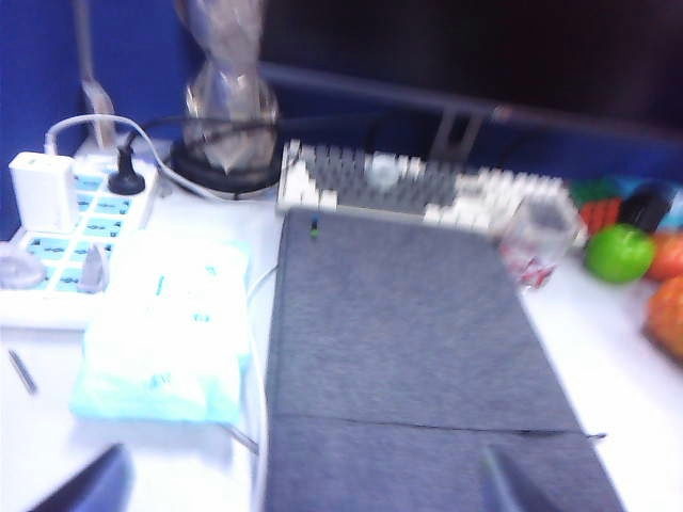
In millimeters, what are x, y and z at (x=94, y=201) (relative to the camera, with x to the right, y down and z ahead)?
(-274, -60, 521)

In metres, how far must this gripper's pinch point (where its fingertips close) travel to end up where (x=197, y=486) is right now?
0.292

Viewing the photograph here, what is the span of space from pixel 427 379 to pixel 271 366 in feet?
0.458

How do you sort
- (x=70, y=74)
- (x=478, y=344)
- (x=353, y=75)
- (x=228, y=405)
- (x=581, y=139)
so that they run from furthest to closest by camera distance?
(x=581, y=139)
(x=70, y=74)
(x=353, y=75)
(x=478, y=344)
(x=228, y=405)

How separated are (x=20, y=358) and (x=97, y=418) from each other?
0.358 feet

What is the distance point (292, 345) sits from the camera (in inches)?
16.98

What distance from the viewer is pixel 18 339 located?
40.5 cm

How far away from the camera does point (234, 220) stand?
607mm

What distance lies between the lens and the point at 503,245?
2.058ft

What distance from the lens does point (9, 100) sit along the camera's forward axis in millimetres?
462

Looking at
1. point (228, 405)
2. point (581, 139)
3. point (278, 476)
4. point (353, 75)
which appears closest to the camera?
point (278, 476)

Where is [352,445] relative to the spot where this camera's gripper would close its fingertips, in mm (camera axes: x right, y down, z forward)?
(11, 103, 268)

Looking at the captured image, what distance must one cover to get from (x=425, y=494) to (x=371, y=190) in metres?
0.411

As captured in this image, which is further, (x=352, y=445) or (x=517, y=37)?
(x=517, y=37)

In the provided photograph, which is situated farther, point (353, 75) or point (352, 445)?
point (353, 75)

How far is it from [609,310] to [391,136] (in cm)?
40.1

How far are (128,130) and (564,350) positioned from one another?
0.657m

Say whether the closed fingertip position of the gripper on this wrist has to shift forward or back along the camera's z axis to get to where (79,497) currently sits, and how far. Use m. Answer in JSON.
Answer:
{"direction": "back", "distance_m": 0.018}

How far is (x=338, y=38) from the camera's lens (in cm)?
54.0

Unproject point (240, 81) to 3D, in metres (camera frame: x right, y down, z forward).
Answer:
(-0.134, -0.214, 0.591)

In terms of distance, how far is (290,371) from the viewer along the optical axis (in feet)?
1.336

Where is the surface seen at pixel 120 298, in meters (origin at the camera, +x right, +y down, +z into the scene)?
(-0.186, 0.033, 0.392)

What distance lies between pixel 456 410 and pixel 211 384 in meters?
0.204

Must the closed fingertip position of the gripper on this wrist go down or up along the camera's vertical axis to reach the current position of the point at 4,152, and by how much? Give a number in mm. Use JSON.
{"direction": "up", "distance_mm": 139}

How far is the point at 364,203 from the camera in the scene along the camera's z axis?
2.104 ft

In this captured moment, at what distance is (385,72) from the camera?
57.0cm
